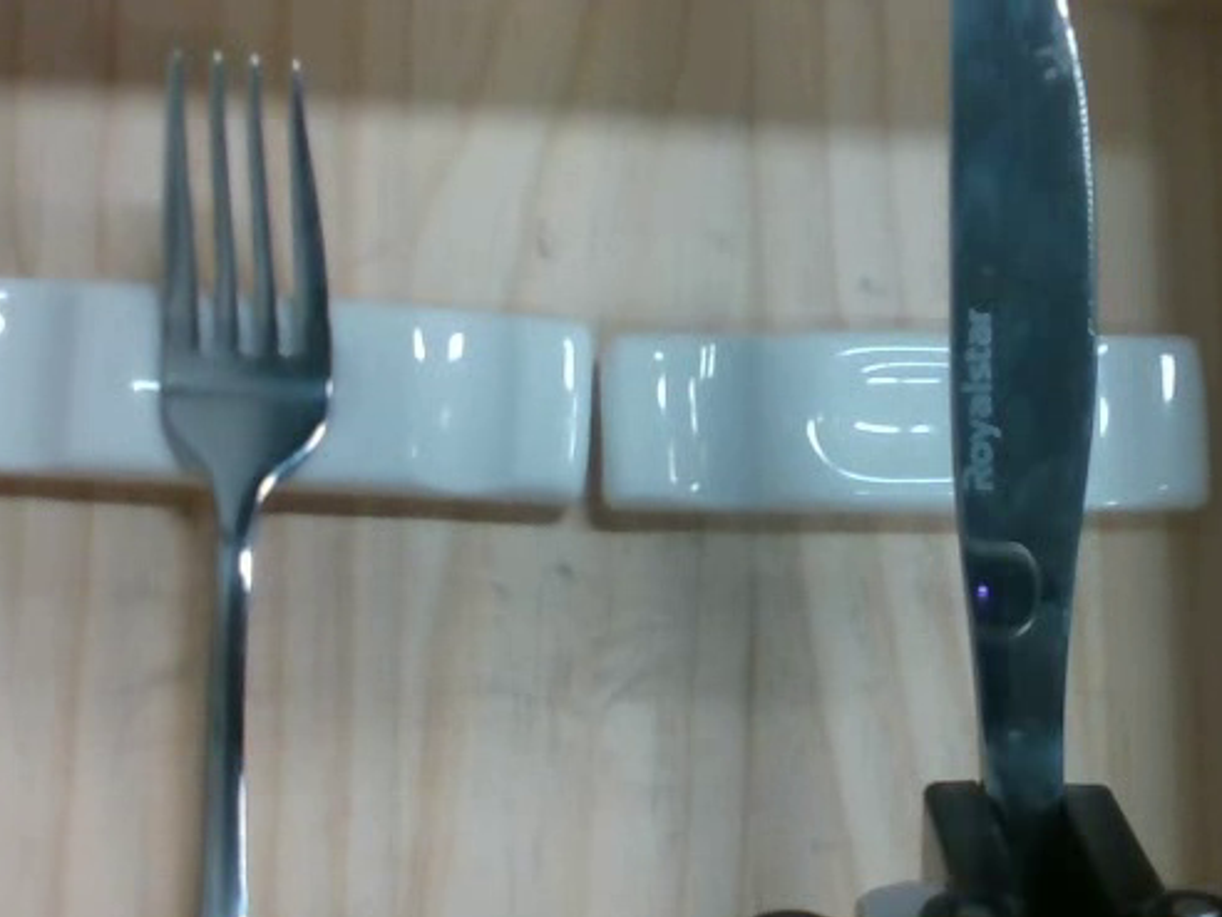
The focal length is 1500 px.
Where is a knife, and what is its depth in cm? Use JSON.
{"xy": [1019, 374], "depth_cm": 16.6}
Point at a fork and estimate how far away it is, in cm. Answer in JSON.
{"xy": [224, 570], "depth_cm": 25.8}
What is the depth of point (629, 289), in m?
0.286
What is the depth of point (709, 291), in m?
0.288
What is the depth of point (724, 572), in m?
0.280
